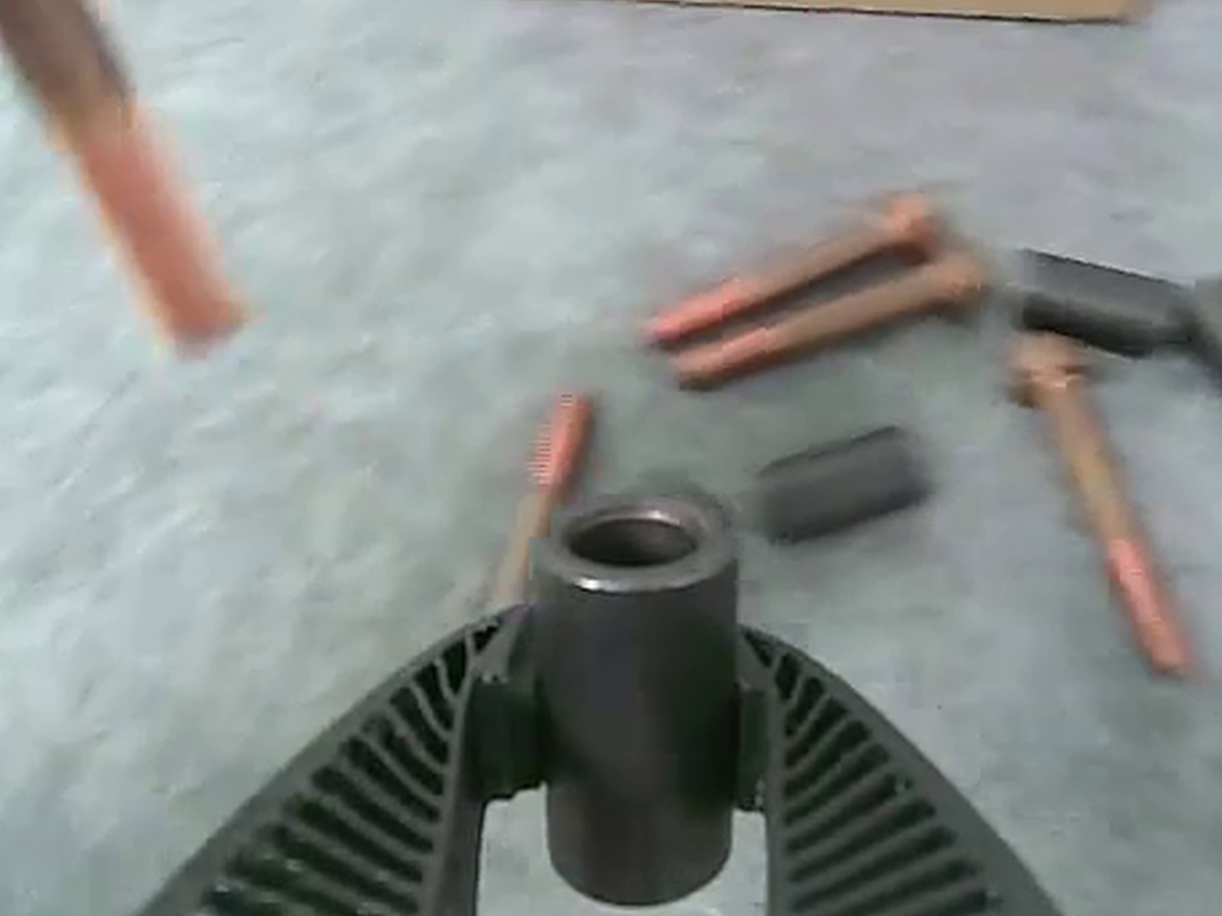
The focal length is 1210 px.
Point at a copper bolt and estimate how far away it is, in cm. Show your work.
Location: (1046, 358)
Opposite edges: (1034, 335), (1158, 673)
Span in the image = √((1158 - 1034)² + (673 - 335)²) = 360 px
Real span ≈ 7.6 cm
Depth = focal length · real span / span in the image = 1210 · 7.6 / 360 = 25.5 cm
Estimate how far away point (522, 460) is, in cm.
28.9
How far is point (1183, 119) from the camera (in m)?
0.307
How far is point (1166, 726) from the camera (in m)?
0.241
